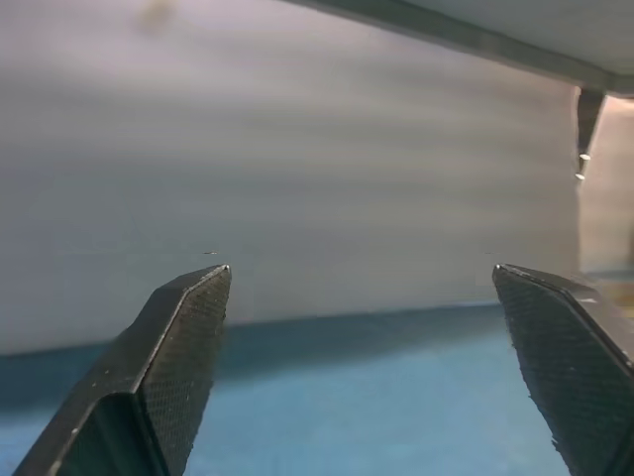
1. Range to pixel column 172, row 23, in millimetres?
432 mm
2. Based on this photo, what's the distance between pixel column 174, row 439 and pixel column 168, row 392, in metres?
0.009 m
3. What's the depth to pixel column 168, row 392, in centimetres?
6.8 cm
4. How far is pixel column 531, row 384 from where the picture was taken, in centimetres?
8.6 cm
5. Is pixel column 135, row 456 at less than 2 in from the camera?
Nope
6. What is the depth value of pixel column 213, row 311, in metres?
0.093 m
